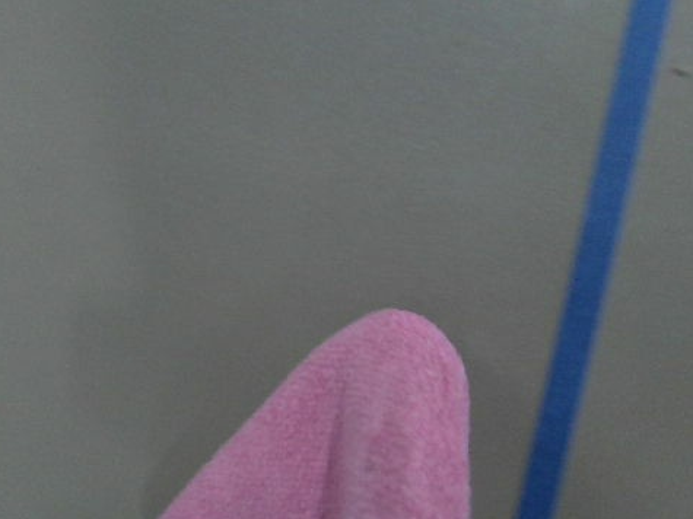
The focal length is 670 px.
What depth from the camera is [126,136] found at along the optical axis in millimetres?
186

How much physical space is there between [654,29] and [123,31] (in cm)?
14.1

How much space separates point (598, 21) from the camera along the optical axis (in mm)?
180

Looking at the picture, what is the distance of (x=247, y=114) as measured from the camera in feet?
0.60

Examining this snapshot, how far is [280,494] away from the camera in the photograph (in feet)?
0.58

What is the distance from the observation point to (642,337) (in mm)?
182

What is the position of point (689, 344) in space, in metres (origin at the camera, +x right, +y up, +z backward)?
(0.090, -0.023, -0.182)

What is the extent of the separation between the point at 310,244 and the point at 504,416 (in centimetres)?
7.0

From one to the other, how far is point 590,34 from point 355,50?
6.1 cm

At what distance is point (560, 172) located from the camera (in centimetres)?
18.2

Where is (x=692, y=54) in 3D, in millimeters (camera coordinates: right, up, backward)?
(89, 53, -179)

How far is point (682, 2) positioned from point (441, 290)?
9.6cm

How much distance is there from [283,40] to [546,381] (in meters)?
0.12

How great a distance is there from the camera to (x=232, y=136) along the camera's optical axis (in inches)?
7.26

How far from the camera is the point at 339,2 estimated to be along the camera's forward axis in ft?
0.60

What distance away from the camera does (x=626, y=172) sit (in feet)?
0.59

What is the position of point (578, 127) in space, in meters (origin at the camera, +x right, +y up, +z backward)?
(0.061, 0.035, -0.181)

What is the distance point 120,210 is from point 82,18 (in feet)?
0.18
